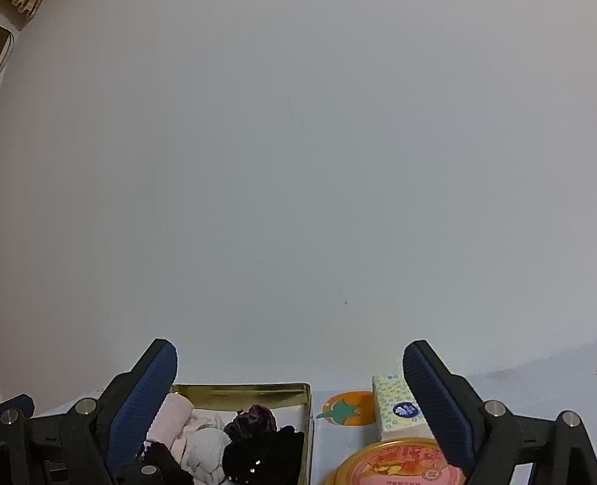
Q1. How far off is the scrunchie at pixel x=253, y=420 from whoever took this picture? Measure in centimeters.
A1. 25.7 cm, roughly.

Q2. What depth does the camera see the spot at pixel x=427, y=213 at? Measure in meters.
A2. That's 0.358 m.

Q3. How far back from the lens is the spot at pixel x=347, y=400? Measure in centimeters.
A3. It's about 34.3 cm away.

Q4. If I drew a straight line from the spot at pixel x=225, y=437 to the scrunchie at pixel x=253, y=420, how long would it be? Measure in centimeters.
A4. ~3.4 cm

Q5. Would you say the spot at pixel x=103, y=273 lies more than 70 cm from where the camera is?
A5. no

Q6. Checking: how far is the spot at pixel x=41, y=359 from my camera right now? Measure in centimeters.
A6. Somewhere near 52.8 cm.

